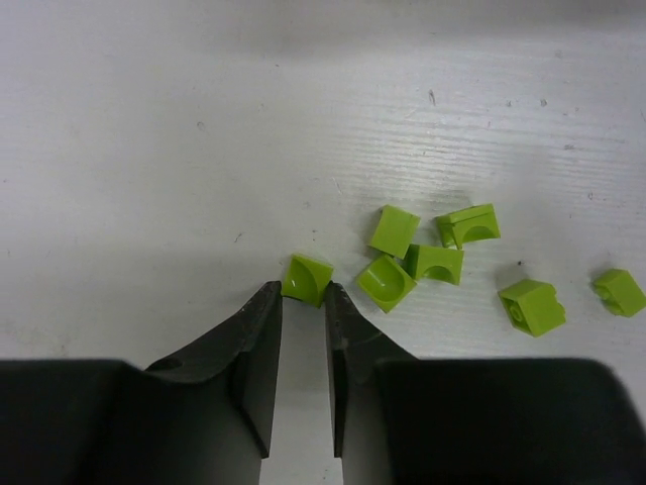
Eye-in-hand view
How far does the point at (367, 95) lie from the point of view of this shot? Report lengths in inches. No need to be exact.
6
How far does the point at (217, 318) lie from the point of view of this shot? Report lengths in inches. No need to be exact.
6
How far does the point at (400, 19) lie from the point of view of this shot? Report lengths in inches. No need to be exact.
6
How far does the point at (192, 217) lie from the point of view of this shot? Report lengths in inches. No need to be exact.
6
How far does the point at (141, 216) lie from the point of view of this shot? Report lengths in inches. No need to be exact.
6
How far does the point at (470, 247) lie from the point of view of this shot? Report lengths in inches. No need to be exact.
6
